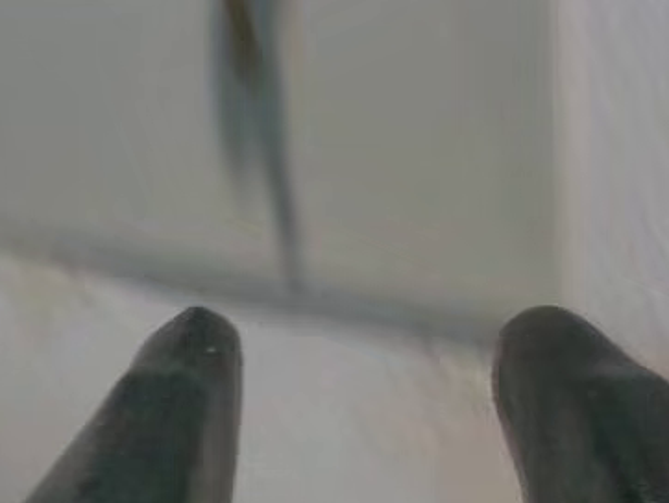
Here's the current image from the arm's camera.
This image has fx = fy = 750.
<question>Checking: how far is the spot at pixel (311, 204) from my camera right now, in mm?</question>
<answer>approx. 181 millimeters</answer>
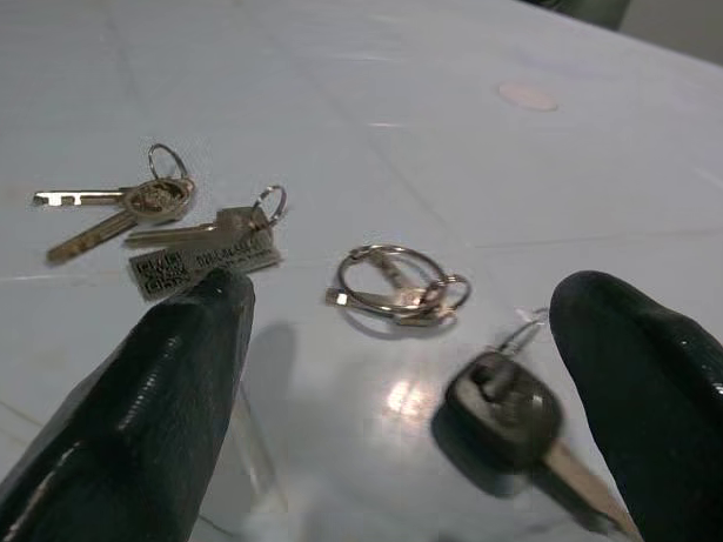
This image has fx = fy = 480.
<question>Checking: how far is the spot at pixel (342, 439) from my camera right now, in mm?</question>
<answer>approx. 124 millimeters</answer>
